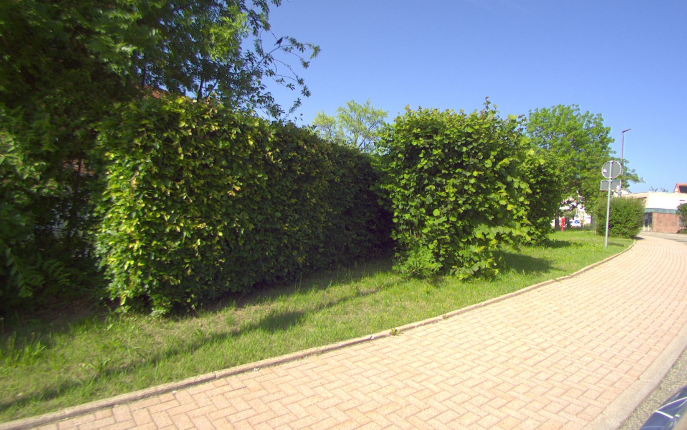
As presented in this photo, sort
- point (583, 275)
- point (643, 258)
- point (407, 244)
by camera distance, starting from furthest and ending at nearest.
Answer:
1. point (643, 258)
2. point (583, 275)
3. point (407, 244)

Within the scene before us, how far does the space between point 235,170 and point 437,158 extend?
11.8 ft

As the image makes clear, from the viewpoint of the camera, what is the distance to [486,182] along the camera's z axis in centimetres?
714

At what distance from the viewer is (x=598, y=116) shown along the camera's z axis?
36.2m

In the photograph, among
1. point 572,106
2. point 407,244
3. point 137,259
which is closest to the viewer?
point 137,259

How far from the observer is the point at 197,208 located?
4.73 metres

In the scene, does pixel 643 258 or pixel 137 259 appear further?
pixel 643 258

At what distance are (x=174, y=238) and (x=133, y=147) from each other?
3.34 feet

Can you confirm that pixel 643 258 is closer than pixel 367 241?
No

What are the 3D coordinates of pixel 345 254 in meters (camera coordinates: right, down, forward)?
(0.03, 0.74, 8.11)

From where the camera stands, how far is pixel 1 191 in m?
4.30

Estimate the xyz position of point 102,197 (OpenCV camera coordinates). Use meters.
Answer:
(-2.63, -0.18, 4.47)

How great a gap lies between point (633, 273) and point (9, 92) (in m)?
12.0

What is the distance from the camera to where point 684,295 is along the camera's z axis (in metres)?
7.52

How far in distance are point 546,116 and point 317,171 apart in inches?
1584

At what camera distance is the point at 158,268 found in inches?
174

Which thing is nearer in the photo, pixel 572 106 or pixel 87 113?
pixel 87 113

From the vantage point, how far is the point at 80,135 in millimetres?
4735

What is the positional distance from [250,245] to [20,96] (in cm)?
311

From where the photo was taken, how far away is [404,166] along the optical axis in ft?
24.5

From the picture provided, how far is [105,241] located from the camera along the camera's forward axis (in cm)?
437

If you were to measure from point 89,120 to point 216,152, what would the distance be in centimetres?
159

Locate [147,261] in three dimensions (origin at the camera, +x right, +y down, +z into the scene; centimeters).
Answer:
(-206, 46, 432)
